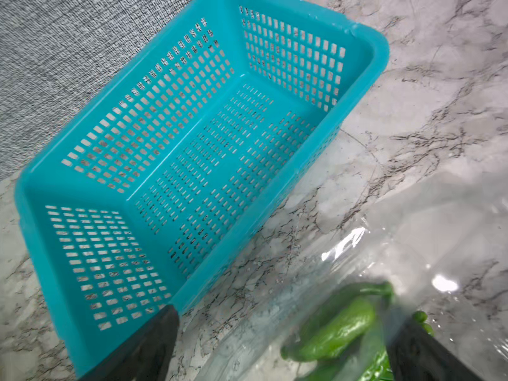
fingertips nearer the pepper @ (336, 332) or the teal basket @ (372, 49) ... The pepper.
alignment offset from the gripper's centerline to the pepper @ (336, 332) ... 2.1 inches right, then 3.8 inches down.
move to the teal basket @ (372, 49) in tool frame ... 3.2 inches right, then 4.2 inches up, then 5.7 inches forward.
